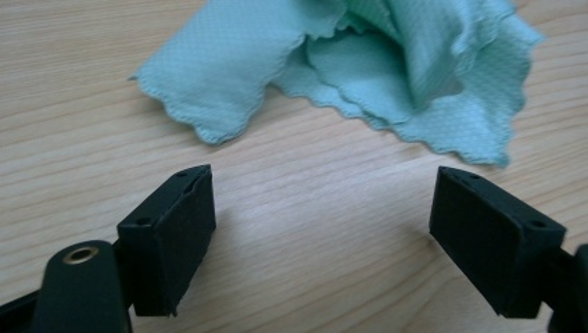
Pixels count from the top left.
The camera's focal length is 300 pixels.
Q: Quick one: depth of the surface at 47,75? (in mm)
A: Close to 137 mm.
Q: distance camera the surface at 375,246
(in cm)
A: It's about 10.2 cm away.
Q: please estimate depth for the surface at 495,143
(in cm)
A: 11.9 cm.
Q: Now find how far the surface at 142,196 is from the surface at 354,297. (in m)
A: Somewhere around 0.081 m.
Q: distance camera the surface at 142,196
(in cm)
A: Maybe 10.9 cm.
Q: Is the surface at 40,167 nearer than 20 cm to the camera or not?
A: yes
